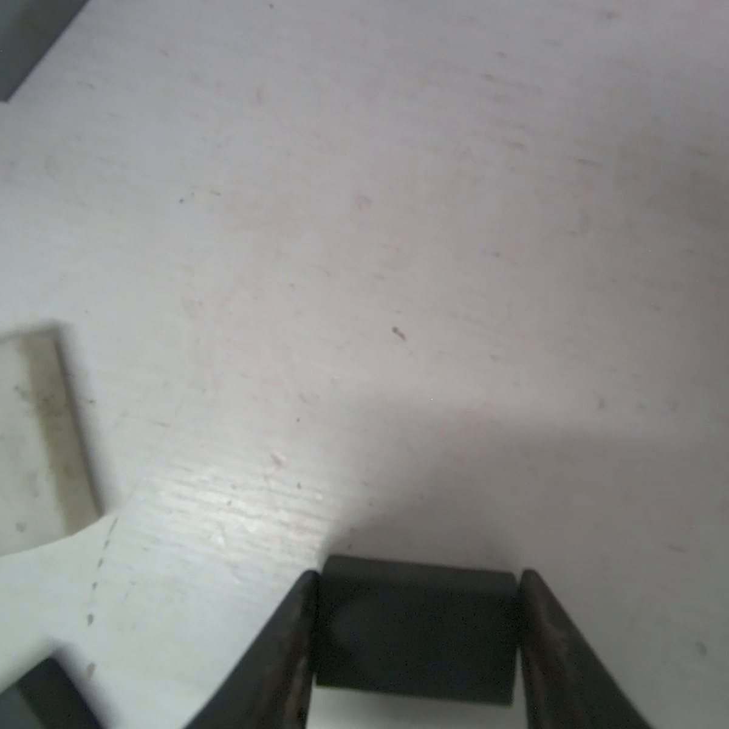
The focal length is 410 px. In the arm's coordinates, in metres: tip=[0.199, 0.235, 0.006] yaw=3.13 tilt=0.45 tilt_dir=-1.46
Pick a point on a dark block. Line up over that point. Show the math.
Dark block: at (414, 626)
Spot straight below the gripper: (414, 595)
Error right in the image: about 0.000 m
Error up in the image: about 0.000 m
Image right, in the arm's axes = (cos(yaw), sin(yaw)) = (cos(3.13), sin(3.13)) = (-1.000, 0.012)
Image up, in the arm's axes = (-sin(yaw), cos(yaw)) = (-0.012, -1.000)
Move = error right * image right + error up * image up = 0.000 * (-1.000, 0.012) + 0.000 * (-0.012, -1.000) = (0.000, 0.000) m
Target = tip + move = (0.199, 0.235) + (0.000, 0.000) = (0.199, 0.235) m
Length of the move = sqrt(0.000^2 + 0.000^2) = 0.000 m
Lined up to begin with (within 0.02 m)? 0.000 < 0.02, so yes
